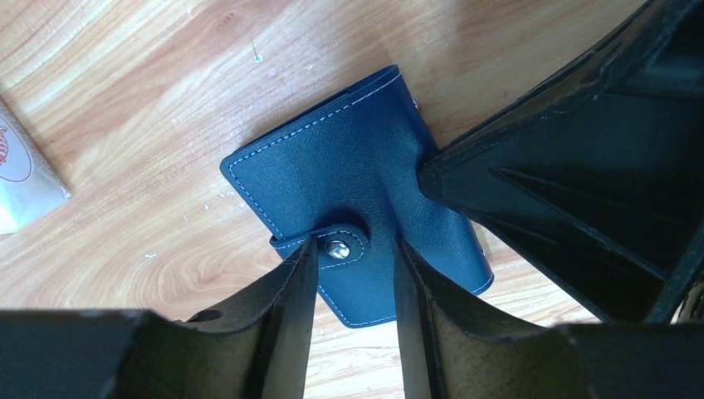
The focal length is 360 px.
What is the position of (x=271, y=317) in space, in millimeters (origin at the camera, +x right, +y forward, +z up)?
(-17, 72, -23)

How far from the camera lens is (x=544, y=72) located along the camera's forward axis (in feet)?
0.400

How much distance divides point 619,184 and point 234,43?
126 mm

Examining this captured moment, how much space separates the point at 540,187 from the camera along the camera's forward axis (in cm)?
9.4

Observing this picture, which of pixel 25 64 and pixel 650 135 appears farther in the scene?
pixel 25 64

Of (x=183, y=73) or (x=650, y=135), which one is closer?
(x=650, y=135)

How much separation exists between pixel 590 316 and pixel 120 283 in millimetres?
257

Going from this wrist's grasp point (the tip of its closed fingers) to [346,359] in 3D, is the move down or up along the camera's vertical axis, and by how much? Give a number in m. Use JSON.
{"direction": "down", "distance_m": 0.079}

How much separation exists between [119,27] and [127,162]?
0.191 ft

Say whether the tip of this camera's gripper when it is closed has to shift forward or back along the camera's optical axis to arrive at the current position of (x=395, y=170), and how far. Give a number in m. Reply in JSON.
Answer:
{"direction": "back", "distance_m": 0.018}

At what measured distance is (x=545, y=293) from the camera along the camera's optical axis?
17.5cm

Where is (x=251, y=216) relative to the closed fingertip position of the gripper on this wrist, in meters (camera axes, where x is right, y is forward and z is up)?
(-0.049, 0.020, 0.011)

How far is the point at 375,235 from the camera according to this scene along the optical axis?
146mm

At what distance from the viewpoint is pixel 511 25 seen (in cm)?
11.6

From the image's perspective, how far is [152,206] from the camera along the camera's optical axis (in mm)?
173

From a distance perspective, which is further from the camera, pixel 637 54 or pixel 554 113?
pixel 554 113

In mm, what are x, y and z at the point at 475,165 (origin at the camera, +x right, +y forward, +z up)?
(34, 106, 11)

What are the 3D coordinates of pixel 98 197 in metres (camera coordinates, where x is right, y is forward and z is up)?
(-0.127, 0.174, 0.003)

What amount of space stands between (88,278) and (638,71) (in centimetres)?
26.1

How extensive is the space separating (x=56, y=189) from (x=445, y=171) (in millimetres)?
176

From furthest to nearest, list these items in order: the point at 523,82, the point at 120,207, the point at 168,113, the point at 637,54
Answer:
the point at 120,207 > the point at 168,113 > the point at 523,82 > the point at 637,54

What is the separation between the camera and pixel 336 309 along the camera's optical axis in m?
0.171

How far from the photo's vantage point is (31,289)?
0.219m

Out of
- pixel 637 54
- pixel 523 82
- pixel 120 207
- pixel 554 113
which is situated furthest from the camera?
pixel 120 207

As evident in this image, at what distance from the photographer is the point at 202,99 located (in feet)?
0.462

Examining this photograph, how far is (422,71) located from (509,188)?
53mm

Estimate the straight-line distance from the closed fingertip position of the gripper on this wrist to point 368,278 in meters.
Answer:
0.019
